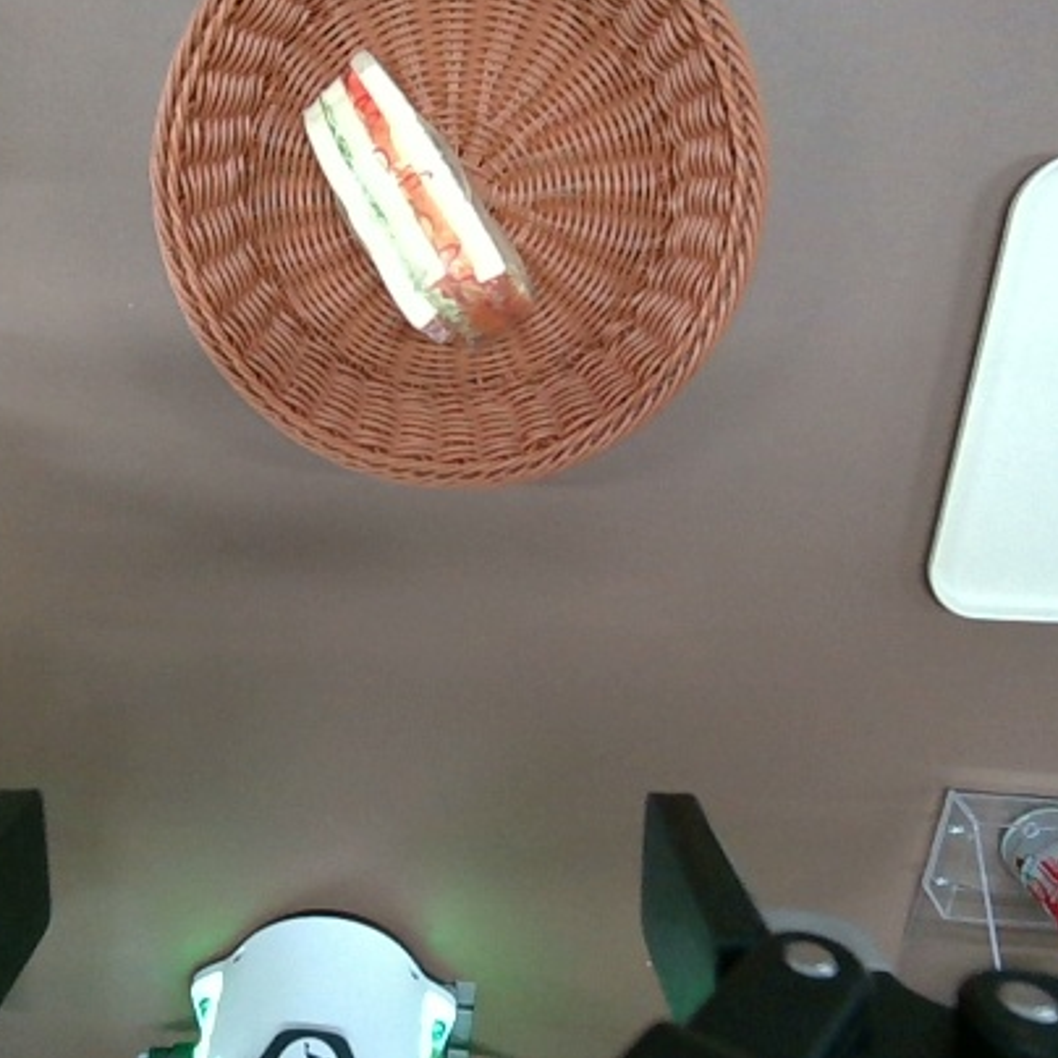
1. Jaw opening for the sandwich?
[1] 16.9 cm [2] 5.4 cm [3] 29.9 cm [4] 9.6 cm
[2]
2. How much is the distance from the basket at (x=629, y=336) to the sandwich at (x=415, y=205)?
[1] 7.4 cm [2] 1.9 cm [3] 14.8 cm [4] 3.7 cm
[3]
